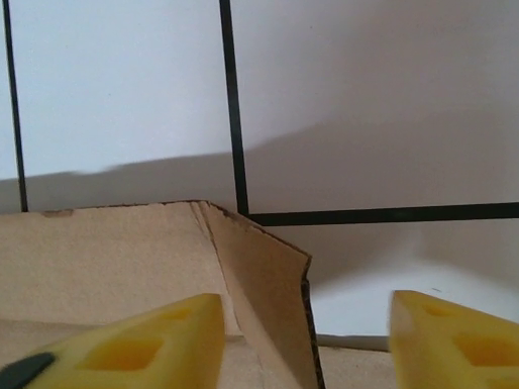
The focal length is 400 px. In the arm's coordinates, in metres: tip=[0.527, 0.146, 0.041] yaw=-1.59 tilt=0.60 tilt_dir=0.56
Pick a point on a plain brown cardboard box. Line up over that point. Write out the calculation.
Plain brown cardboard box: pixel (60, 273)
Where the gripper would land: (336, 285)
Error right in the picture ≈ -0.111 m
Error up in the picture ≈ -0.004 m
Picture right, in the arm's axes = (cos(yaw), sin(yaw)) = (cos(-1.59), sin(-1.59)) = (-0.019, -1.000)
Picture up, in the arm's axes = (-sin(yaw), cos(yaw)) = (1.000, -0.019)
Move = error right × picture right + error up × picture up = -0.111 × (-0.019, -1.000) + (-0.004) × (1.000, -0.019) = (-0.002, 0.111) m
Goal = tip + move = (0.527, 0.146) + (-0.002, 0.111) = (0.525, 0.257) m
Distance to move = √((-0.002)² + 0.111²) = 0.111 m
Already lined up (within 0.02 m)? 0.111 ≥ 0.02, so no
